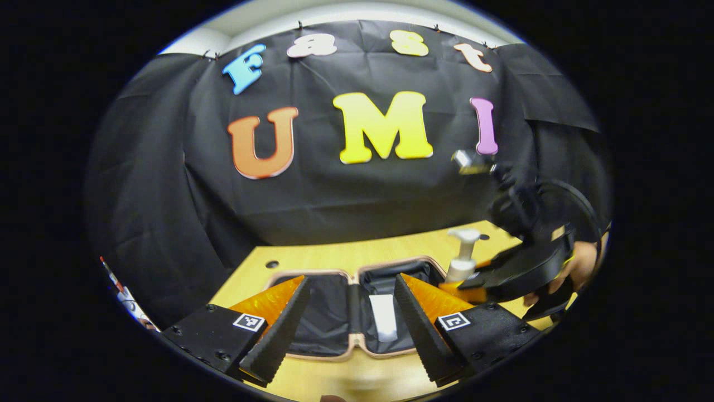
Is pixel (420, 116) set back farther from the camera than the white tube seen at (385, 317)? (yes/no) yes
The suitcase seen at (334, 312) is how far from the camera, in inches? That's 12.3 in.
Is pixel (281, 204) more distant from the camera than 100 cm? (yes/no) no
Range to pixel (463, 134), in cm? I'd say 57.1 cm.
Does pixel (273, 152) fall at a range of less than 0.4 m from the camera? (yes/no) no
